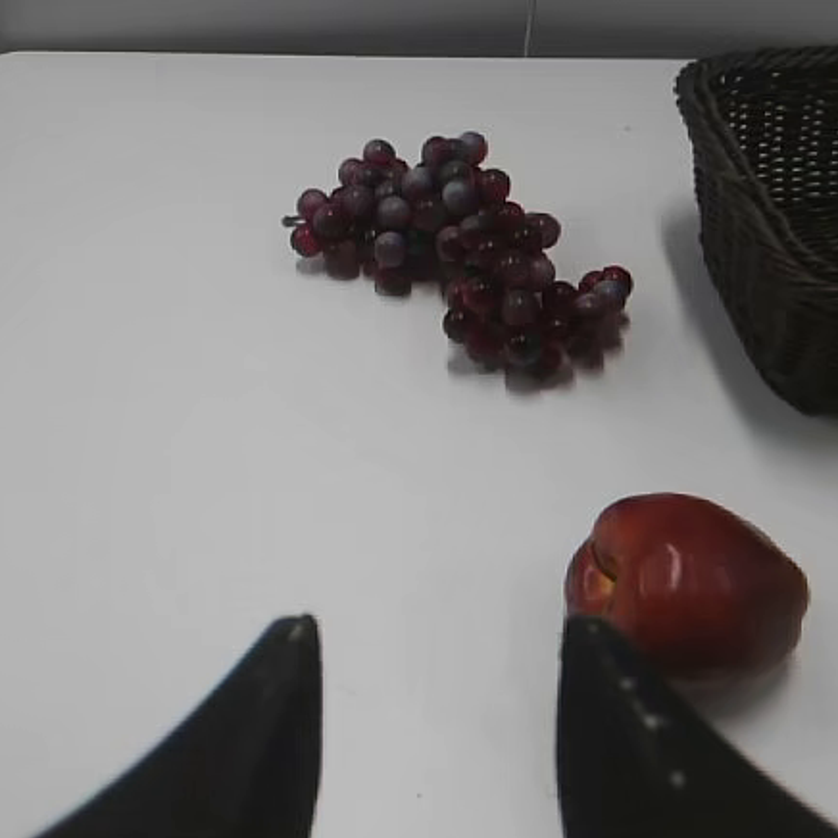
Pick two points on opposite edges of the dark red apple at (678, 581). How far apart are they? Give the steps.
True size ≈ 8.2 cm
Edge pixels: (594, 529), (790, 650)
Size in the image = √((790 - 594)² + (650 - 529)²) = 230 px
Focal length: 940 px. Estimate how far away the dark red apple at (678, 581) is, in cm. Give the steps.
Distance = focal length × true size / size in the image = 940 × 8.2 / 230 = 33.5 cm
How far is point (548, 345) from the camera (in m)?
0.45
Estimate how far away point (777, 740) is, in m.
0.36
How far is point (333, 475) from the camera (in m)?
0.44
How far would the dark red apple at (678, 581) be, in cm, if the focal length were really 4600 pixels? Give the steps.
Distance = focal length × true size / size in the image = 4600 × 8.2 / 230 = 164.0 cm
